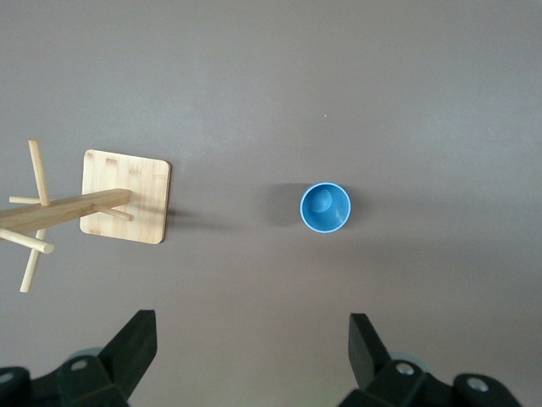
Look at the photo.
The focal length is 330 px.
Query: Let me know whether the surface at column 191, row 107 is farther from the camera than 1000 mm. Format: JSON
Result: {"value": false}
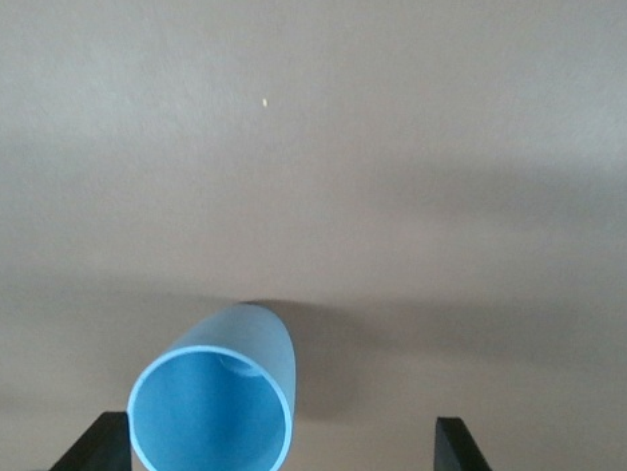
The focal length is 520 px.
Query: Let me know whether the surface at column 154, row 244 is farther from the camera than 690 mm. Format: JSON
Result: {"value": false}
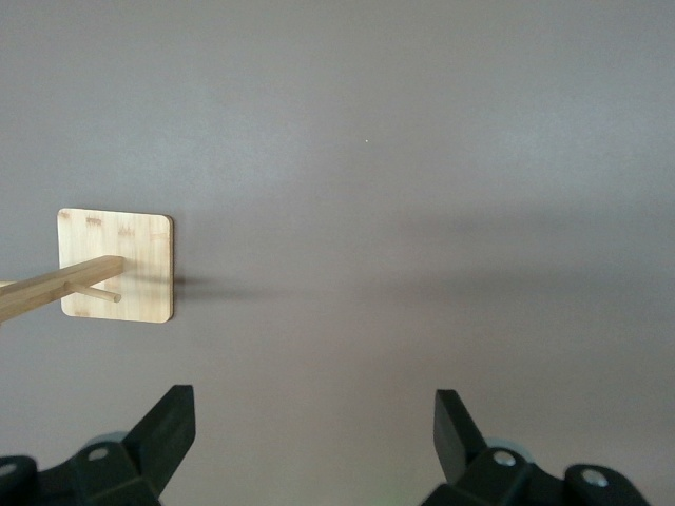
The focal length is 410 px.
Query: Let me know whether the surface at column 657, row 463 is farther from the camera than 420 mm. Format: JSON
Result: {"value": true}
